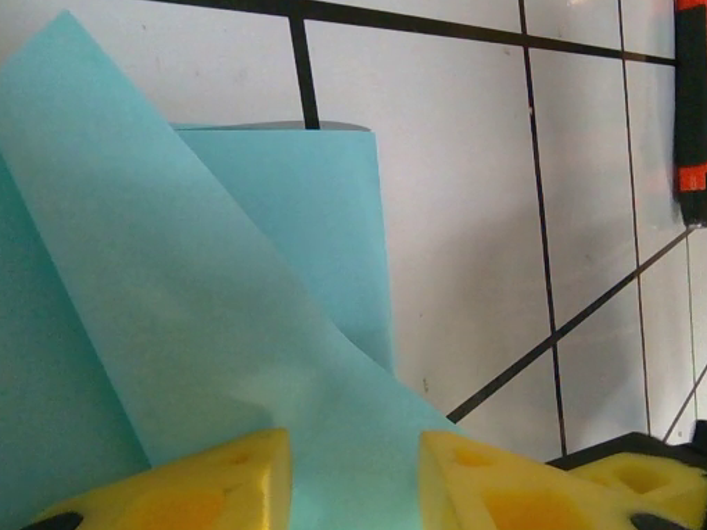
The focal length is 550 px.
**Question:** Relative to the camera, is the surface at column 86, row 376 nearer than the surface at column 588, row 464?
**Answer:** Yep.

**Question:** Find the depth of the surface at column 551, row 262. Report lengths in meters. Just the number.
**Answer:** 0.191

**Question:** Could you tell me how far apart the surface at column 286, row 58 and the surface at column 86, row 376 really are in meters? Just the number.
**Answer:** 0.066

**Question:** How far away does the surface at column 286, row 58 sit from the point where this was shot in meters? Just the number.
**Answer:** 0.103

